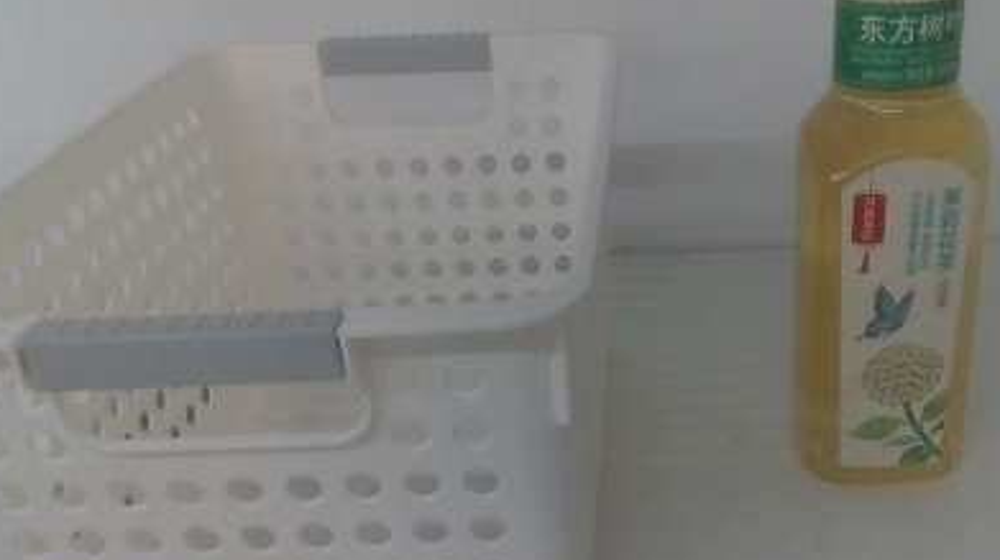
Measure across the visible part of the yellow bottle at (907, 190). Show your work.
True size ≈ 6.1 cm
Edges: (798, 189), (987, 192)
Size in pixels = √((987 - 798)² + (192 - 189)²) = 189 px
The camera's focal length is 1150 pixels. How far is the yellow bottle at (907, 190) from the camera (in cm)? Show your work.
Depth = focal length × true size / size in pixels = 1150 × 6.1 / 189 = 37.1 cm
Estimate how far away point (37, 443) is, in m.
0.28
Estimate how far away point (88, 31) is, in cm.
58.7
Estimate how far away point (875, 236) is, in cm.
38.0
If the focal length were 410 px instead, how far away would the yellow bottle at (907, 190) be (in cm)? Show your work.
Depth = focal length × true size / size in pixels = 410 × 6.1 / 189 = 13.2 cm
